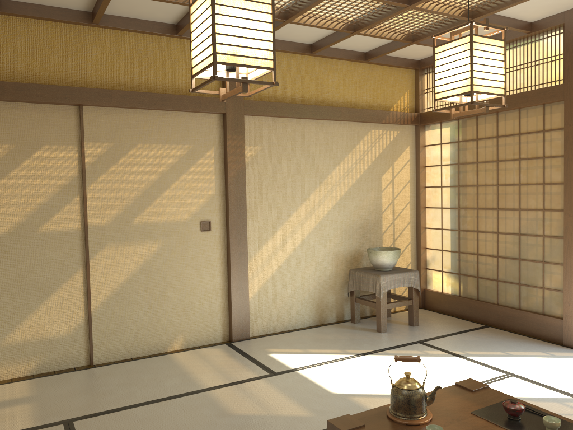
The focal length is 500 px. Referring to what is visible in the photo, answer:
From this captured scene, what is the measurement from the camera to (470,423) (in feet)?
7.71

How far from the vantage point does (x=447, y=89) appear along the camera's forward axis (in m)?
2.23

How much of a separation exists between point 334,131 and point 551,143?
2126mm

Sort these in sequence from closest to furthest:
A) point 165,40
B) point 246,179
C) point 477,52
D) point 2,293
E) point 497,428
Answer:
point 477,52
point 497,428
point 2,293
point 165,40
point 246,179

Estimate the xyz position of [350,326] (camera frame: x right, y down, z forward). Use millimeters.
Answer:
(681, 1191, 5322)

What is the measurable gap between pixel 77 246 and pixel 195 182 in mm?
1184

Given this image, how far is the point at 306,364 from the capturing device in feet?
13.7

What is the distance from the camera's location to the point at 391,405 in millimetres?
2427

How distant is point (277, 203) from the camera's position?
5139 mm

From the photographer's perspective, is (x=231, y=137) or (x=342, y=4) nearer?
(x=342, y=4)

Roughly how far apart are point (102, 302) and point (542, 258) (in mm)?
4099

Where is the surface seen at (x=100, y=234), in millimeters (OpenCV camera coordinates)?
(-1615, 168, 4306)

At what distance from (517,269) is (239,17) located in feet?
14.4

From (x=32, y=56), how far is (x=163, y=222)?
1729mm

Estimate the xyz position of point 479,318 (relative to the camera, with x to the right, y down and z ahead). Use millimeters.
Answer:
(2095, 1125, 5377)

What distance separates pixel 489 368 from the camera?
3991 millimetres

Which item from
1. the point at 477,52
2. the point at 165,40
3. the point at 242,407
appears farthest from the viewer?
the point at 165,40

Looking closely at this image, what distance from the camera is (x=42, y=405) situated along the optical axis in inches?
137

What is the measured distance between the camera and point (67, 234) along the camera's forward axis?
420 cm

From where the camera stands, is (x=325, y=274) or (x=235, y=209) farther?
(x=325, y=274)

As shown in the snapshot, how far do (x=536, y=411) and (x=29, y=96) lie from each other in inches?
160

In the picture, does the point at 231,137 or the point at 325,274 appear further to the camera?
the point at 325,274

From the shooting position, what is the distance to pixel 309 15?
167 inches
